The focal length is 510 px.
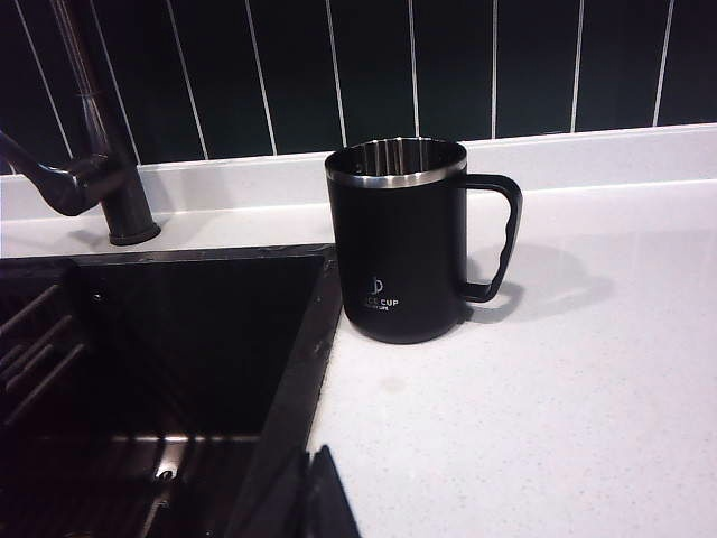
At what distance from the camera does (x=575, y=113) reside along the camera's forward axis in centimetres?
50.9

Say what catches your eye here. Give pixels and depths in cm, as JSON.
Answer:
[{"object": "mug", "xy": [406, 240], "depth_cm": 28.4}]

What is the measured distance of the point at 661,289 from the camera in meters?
0.35

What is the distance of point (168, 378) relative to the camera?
0.51m

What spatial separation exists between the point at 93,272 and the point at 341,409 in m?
0.31

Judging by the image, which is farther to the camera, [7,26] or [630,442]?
[7,26]

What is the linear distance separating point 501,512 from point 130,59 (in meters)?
0.53

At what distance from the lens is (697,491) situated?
0.21 meters

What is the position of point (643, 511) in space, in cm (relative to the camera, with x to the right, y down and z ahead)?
(11.2, 9.8, 20.5)

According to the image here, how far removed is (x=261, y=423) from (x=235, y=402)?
0.112ft

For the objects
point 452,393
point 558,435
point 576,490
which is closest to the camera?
point 576,490

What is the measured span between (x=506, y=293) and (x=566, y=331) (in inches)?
2.26

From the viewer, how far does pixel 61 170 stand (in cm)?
42.6

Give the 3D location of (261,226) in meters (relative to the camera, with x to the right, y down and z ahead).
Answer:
(-0.106, -0.042, 0.523)

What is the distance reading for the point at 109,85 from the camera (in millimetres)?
535

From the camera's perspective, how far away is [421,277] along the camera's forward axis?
11.56 inches

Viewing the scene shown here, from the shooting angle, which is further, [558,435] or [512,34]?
[512,34]

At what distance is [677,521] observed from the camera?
19.9 centimetres
